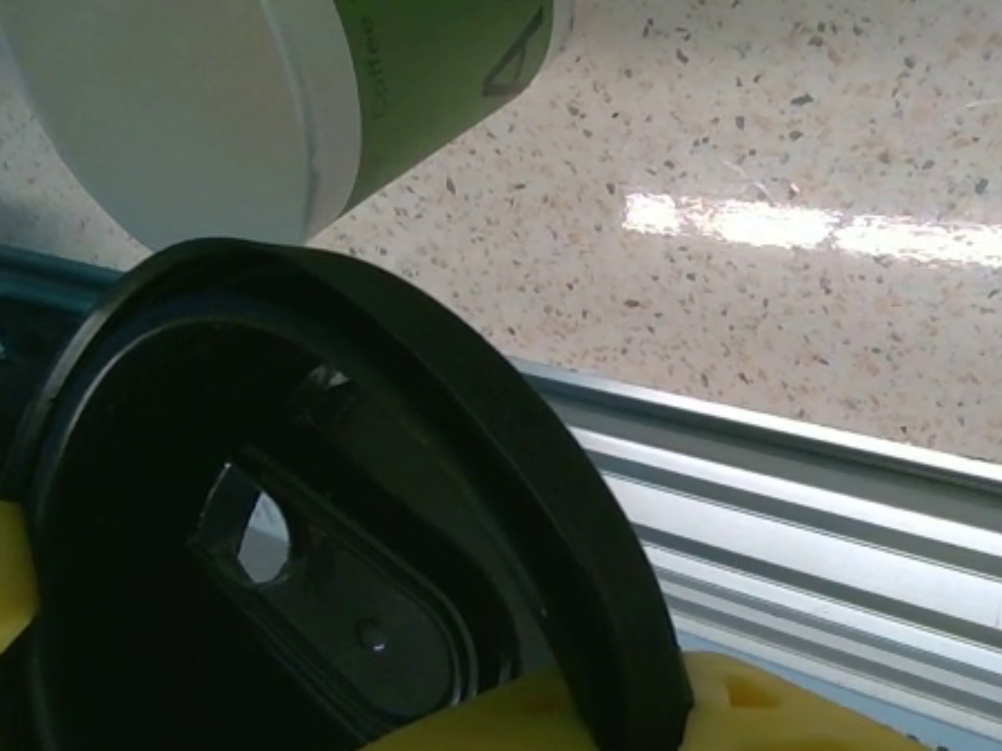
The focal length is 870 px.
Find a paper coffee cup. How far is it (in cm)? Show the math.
Location: (221, 103)
Opposite edges: (5, 42), (563, 42)
Apparent size = 563 − 5 = 558 px
Actual size ≈ 12.6 cm
Distance = focal length × actual size ÷ apparent size = 870 × 12.6 ÷ 558 = 19.6 cm
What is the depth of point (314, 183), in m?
0.159
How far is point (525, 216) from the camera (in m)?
0.279
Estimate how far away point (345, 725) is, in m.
0.114
